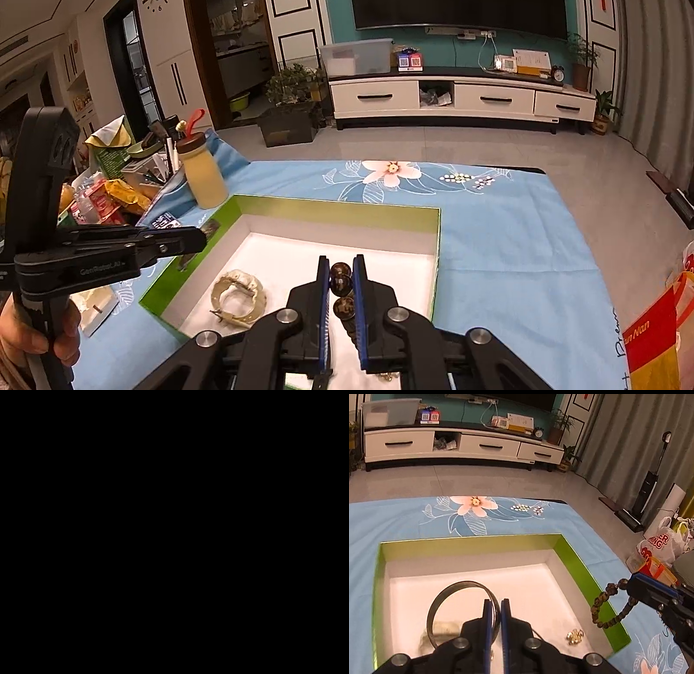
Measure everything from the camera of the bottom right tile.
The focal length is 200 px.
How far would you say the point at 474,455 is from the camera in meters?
1.727

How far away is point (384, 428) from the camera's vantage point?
3.675 feet

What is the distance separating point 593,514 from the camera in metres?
1.814

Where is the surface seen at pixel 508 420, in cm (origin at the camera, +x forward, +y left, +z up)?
(187.1, 10.5, 122.7)

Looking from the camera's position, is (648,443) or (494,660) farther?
(648,443)

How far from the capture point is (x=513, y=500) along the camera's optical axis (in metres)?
0.524

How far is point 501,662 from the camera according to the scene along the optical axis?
201 mm

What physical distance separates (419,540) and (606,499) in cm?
238.2

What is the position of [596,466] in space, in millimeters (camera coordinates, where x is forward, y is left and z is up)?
(2451, -1028, 925)

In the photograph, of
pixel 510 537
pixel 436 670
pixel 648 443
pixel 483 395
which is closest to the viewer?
pixel 436 670

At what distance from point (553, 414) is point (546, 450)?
21.07 inches

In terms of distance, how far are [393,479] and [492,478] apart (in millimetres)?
854

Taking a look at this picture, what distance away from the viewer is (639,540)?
1.736 m

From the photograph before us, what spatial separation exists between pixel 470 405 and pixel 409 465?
0.852 metres

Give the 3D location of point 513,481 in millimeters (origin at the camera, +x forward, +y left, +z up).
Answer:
(1790, 69, 480)

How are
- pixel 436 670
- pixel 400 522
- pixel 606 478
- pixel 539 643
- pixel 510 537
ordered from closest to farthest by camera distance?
pixel 436 670 → pixel 539 643 → pixel 510 537 → pixel 400 522 → pixel 606 478

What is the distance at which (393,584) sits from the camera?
23.2 centimetres

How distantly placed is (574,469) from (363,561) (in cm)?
291.0

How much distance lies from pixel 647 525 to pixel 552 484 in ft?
3.945

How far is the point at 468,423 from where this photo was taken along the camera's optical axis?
1679mm

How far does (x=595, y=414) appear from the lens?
7.304ft

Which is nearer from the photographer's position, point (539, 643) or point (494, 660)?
point (539, 643)
